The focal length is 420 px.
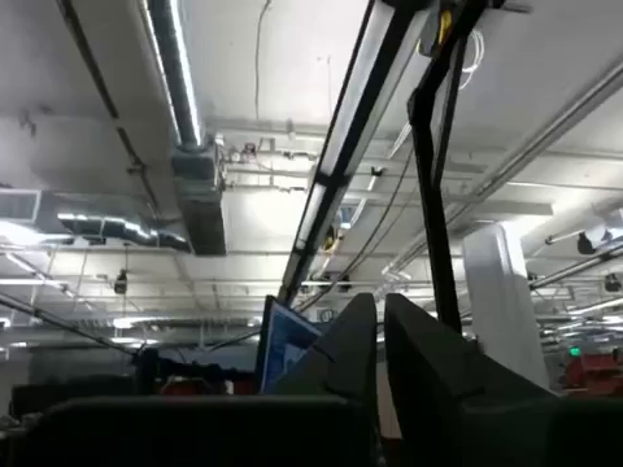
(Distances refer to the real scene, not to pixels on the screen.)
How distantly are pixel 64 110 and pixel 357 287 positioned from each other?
8.804 feet

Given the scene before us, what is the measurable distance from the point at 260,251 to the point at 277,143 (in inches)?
49.50

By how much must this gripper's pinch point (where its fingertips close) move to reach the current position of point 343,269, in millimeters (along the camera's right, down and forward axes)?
(262, 287, 3493)

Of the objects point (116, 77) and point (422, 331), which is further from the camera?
point (116, 77)

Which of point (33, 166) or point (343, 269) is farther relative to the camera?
point (343, 269)

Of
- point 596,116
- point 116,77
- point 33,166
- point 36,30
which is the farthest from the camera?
point 33,166

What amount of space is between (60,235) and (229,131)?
4.214ft

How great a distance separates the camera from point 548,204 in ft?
9.016

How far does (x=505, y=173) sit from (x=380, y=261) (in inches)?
55.26

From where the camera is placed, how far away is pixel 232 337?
395.7 centimetres

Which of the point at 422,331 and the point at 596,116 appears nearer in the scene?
the point at 422,331

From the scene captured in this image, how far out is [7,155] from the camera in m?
2.207

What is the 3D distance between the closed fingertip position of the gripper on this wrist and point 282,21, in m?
1.636

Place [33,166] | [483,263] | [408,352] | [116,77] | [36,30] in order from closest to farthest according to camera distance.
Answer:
[408,352] → [36,30] → [116,77] → [33,166] → [483,263]

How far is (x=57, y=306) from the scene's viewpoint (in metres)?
3.983

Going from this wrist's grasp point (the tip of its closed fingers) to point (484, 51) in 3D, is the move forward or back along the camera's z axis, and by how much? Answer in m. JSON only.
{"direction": "forward", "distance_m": 1.574}

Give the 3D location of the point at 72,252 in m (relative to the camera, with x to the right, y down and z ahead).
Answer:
(-1.819, 0.145, 3.323)

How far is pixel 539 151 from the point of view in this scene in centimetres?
213.9

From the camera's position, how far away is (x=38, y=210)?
98.34 inches

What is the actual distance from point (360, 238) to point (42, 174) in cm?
200.0

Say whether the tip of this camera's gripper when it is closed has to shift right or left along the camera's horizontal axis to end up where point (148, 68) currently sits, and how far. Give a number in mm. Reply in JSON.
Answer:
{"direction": "left", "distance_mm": 666}

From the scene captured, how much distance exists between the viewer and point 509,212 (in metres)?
2.735

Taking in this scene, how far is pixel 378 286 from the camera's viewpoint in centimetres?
388.9

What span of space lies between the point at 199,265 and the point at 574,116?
280.3cm

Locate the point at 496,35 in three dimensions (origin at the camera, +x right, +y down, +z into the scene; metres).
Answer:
(0.736, -0.787, 1.618)

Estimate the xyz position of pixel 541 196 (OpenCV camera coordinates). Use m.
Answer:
(1.521, -0.244, 2.662)

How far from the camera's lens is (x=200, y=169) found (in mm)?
1980
